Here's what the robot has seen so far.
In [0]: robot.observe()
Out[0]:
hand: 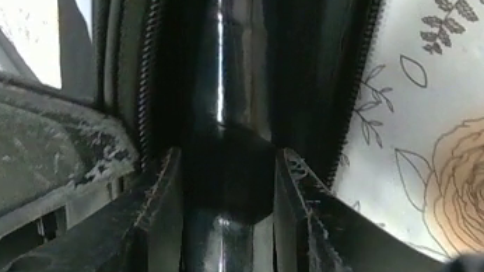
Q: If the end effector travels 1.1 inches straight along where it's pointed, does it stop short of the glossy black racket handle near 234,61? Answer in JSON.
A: {"estimate": false}
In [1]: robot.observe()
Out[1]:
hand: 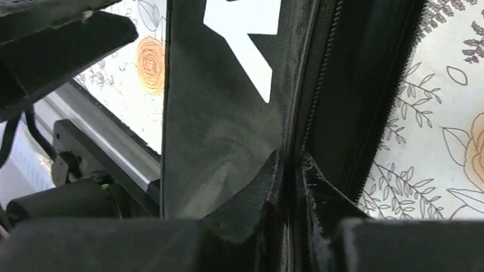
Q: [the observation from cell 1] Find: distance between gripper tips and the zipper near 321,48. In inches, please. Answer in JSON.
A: {"estimate_in": 2}
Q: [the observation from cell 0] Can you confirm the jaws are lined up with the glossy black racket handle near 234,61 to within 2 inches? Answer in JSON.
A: {"estimate": true}
